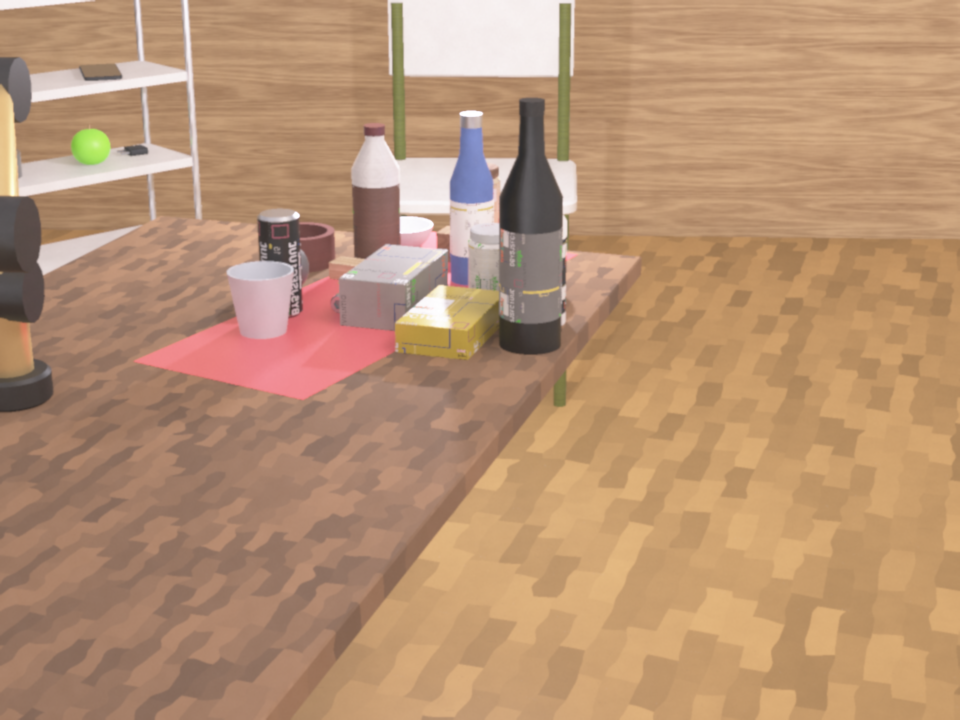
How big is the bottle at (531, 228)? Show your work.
Actual size ≈ 30.6 cm
Edge pixels: (531, 97), (531, 354)
Apparent size = 354 - 97 = 257 px
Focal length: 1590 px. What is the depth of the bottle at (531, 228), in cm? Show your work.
Depth = focal length * actual size / apparent size = 1590 * 30.6 / 257 = 189.3 cm
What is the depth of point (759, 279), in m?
4.379
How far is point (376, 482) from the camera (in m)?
1.570
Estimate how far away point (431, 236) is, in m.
2.417
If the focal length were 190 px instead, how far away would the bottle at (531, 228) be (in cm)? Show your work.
Depth = focal length * actual size / apparent size = 190 * 30.6 / 257 = 22.6 cm
